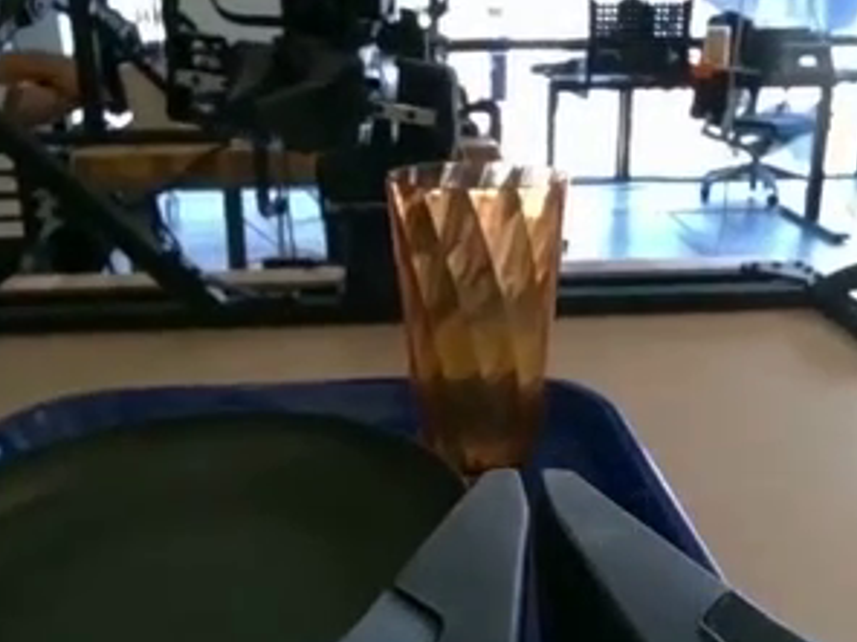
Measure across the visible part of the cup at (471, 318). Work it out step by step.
Physical size: about 8.0 cm
Endpoints: (403, 318), (551, 318)
Size in the image = 551 - 403 = 148 px
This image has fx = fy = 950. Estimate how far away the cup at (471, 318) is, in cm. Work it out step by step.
Distance = focal length * physical size / size in the image = 950 * 8.0 / 148 = 51.4 cm
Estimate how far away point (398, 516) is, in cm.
44.3
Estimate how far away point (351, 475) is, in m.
0.474
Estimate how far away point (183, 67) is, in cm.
59.0
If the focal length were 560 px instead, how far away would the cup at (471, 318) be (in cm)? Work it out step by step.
Distance = focal length * physical size / size in the image = 560 * 8.0 / 148 = 30.3 cm
